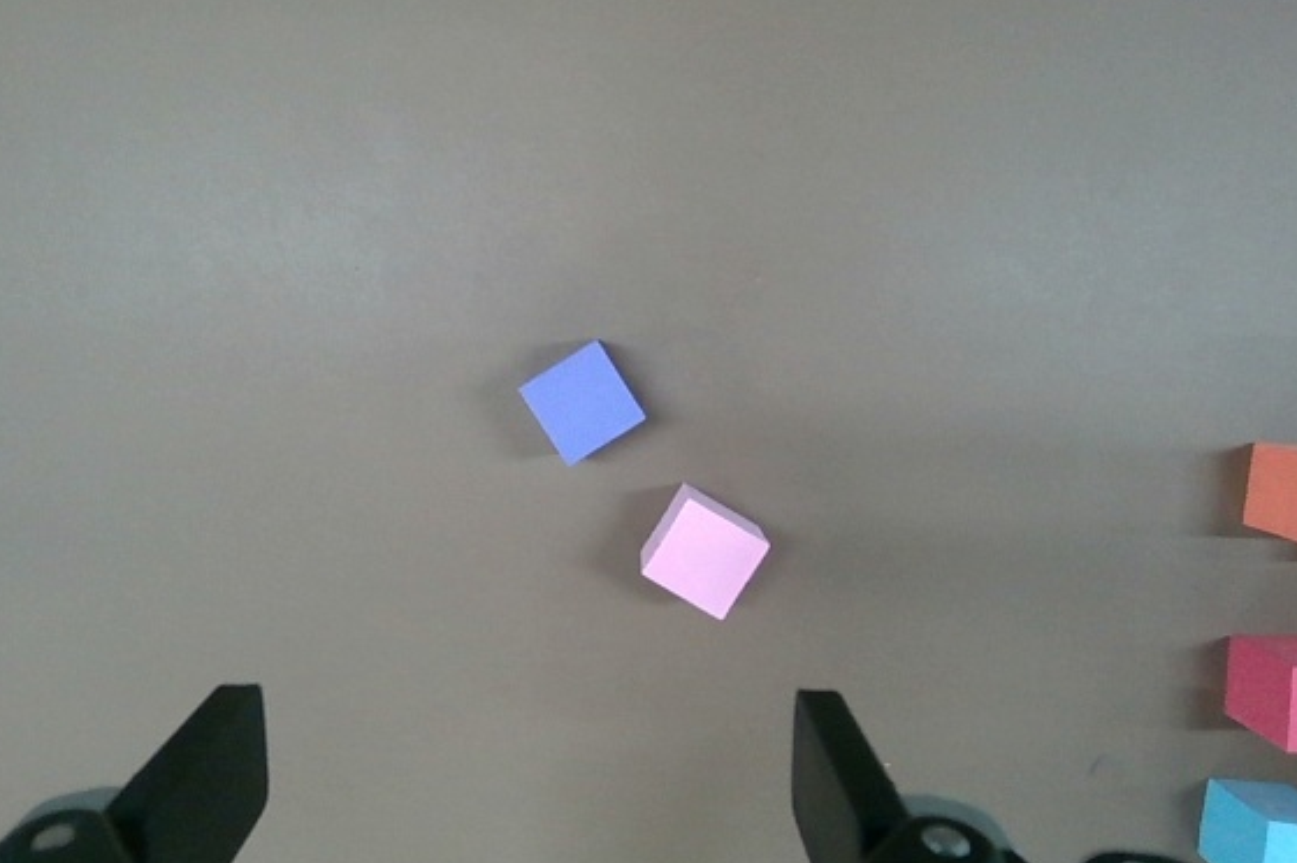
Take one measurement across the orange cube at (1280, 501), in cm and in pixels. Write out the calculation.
True size ≈ 6.4 cm
Edges: (1280, 444), (1280, 537)
Size in pixels = 537 − 444 = 93 px
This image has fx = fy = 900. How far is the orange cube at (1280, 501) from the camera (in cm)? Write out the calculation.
Distance from the camera = focal length × true size ÷ size in pixels = 900 × 6.4 ÷ 93 = 61.9 cm
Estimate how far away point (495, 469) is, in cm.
64.7
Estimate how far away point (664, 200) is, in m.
0.631
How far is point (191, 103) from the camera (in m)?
0.626
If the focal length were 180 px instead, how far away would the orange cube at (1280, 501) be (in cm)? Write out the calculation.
Distance from the camera = focal length × true size ÷ size in pixels = 180 × 6.4 ÷ 93 = 12.4 cm
